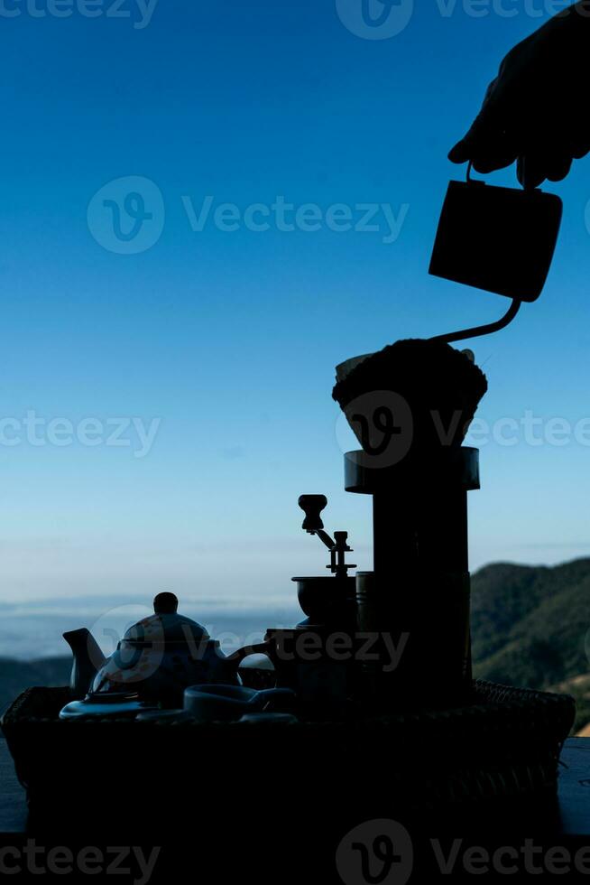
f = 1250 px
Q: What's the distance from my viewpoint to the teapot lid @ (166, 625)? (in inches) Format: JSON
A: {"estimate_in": 43.7}
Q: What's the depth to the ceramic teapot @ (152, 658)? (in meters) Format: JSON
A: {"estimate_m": 1.083}
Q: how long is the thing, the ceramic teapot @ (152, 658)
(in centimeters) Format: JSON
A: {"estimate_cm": 15.7}
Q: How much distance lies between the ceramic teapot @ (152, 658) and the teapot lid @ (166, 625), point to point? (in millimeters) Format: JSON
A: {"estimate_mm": 38}
